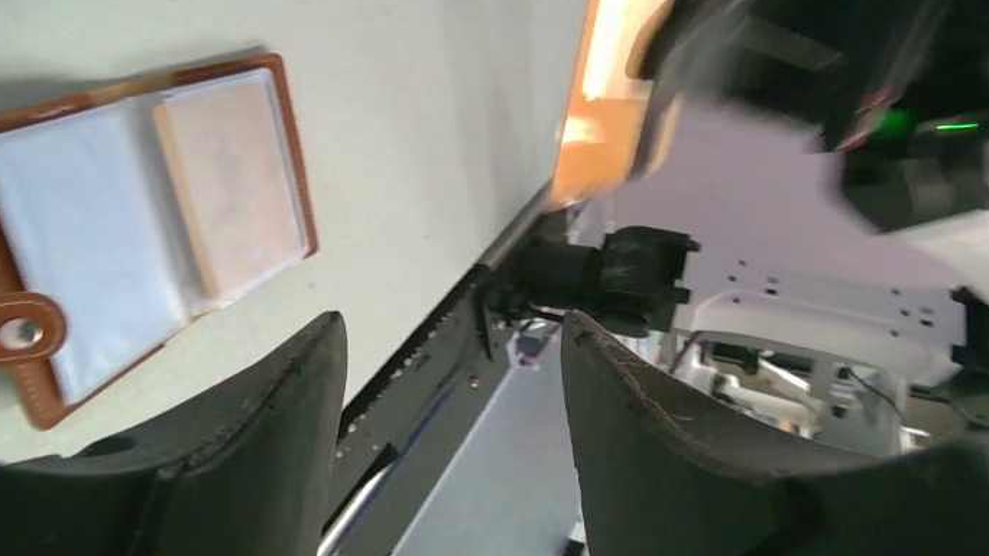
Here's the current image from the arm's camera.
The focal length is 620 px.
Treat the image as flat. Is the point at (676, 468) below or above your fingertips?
Below

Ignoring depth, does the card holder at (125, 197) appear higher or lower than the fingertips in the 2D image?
Higher

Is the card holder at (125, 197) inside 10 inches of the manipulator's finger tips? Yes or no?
Yes

